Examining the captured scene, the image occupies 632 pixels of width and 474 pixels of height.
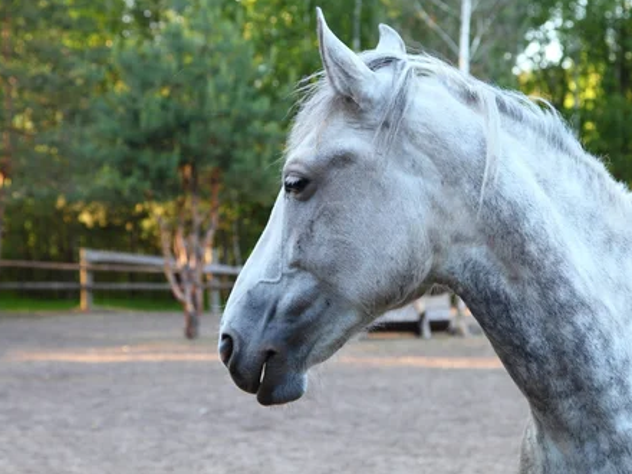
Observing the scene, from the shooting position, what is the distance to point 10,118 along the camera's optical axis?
1805cm

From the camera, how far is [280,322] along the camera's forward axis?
1.83 m

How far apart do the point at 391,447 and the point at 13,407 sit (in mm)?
3749

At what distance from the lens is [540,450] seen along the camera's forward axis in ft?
6.41

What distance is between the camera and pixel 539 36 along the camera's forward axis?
23.0 metres

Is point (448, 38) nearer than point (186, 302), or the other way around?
point (186, 302)

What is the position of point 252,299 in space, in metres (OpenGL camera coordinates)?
(-0.14, -0.14, -1.84)

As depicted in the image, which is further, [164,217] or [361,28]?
[361,28]

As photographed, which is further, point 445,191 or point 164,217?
point 164,217

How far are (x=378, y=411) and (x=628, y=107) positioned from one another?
16132mm

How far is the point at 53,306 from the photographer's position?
2285 centimetres

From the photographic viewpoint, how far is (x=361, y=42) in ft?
79.0

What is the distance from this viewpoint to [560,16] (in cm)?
2274

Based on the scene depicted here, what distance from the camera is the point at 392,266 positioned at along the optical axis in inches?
70.2

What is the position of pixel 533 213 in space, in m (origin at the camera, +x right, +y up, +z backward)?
(0.47, 0.05, -1.82)

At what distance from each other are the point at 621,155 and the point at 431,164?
2095 cm

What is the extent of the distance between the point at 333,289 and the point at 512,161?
480 millimetres

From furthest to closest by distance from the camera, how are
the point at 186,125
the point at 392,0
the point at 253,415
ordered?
the point at 392,0, the point at 186,125, the point at 253,415

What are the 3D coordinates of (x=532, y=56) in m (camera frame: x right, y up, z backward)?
(6.02, 5.02, -23.59)

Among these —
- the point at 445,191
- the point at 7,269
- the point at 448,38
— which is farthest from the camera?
the point at 7,269

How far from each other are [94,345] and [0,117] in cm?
784

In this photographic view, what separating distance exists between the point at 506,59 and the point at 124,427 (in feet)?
48.1

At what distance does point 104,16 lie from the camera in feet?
85.9
